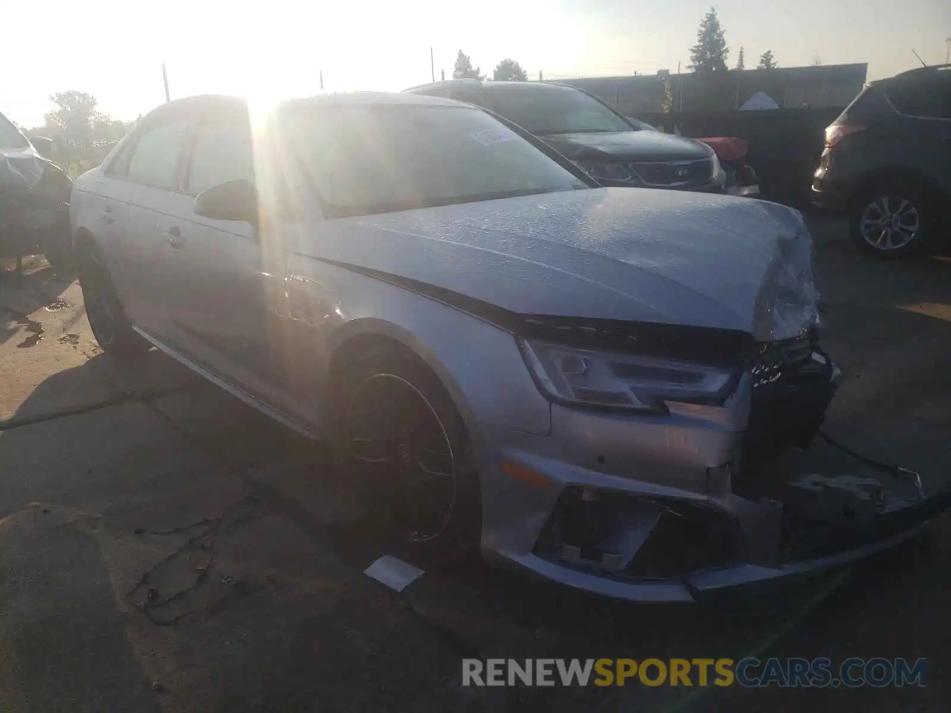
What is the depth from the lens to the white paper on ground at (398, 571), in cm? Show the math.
Opposite edges: (363, 572), (424, 572)
Real span across the view ≈ 20.4 cm
Span in the image = 424 - 363 = 61 px
Focal length ≈ 760 px
Depth = focal length × real span / span in the image = 760 × 20.4 / 61 = 254.2 cm
